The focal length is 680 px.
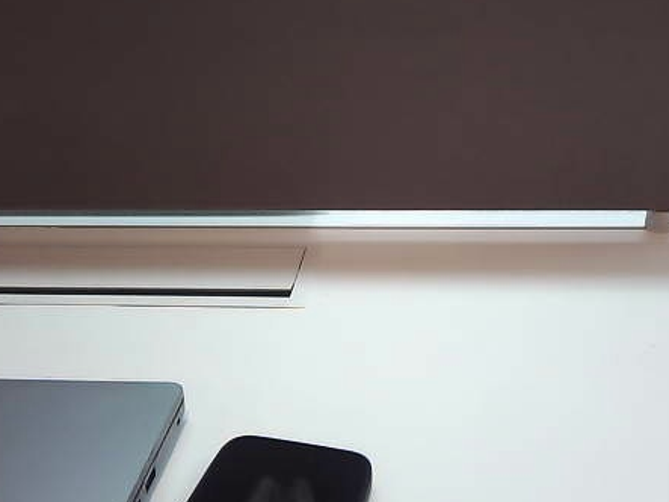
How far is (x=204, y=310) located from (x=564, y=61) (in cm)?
34.5

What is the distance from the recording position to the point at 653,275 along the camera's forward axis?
544 millimetres

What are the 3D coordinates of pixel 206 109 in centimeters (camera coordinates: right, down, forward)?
(-11.2, -12.3, 60.1)

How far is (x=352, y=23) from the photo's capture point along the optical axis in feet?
1.804

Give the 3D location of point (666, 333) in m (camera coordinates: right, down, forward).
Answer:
(0.226, 0.056, 0.465)

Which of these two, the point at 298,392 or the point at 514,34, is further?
the point at 514,34

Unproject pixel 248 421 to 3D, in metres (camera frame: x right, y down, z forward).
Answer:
(-0.049, 0.098, 0.397)

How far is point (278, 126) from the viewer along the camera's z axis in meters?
0.601

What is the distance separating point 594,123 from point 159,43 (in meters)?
0.369

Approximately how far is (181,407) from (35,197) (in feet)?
1.199

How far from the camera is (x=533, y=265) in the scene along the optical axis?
0.570m

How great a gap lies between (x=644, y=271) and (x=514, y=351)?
17.3 centimetres

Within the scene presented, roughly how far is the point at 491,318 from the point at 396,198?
0.173m

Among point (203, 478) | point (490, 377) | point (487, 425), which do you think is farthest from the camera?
point (490, 377)

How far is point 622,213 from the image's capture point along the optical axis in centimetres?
65.5

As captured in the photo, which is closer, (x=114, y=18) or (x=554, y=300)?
(x=554, y=300)

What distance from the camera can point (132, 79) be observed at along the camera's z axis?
595 mm

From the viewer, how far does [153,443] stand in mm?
353

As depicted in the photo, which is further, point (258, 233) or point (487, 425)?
point (258, 233)

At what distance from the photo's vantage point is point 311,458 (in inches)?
13.73

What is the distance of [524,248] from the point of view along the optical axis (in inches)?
23.61

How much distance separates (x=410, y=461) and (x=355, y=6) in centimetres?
35.6

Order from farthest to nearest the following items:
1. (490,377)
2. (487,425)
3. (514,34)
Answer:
(514,34) > (490,377) > (487,425)
